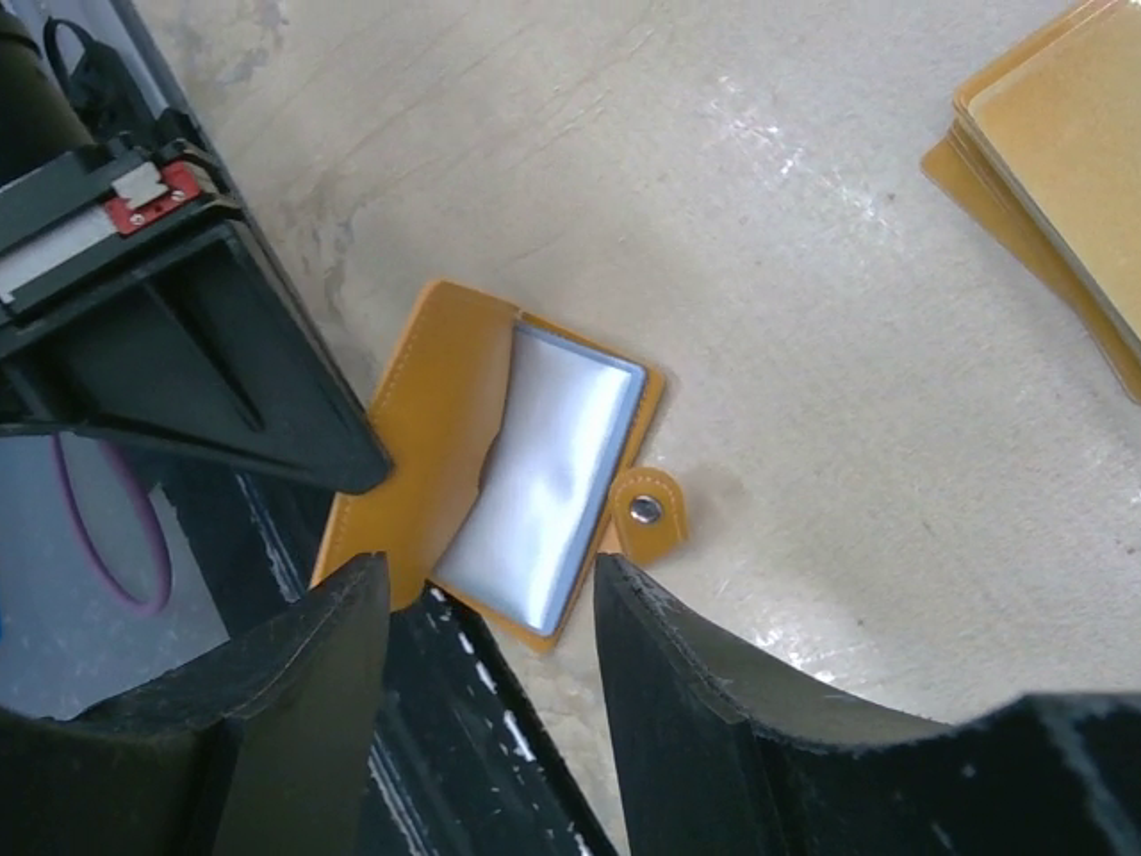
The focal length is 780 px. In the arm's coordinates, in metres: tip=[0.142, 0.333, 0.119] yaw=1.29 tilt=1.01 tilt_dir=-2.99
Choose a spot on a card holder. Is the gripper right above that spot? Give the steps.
Card holder: pixel (512, 411)
Going straight down, the gripper lands at: (673, 545)
Gap right in the picture: about -0.058 m
Gap up in the picture: about 0.044 m
Picture right, in the arm's axes = (cos(yaw), sin(yaw)) = (cos(1.29), sin(1.29)) = (0.277, 0.961)
Picture up, in the arm's axes = (-sin(yaw), cos(yaw)) = (-0.961, 0.277)
Move = gap right * picture right + gap up * picture up = -0.058 * (0.277, 0.961) + 0.044 * (-0.961, 0.277) = (-0.058, -0.044) m
Target = tip + move = (0.142, 0.333) + (-0.058, -0.044) = (0.084, 0.289) m
Distance to move = sqrt((-0.058)^2 + (-0.044)^2) = 0.073 m
Lined up (within 0.02 m)? 0.073 >= 0.02, so no
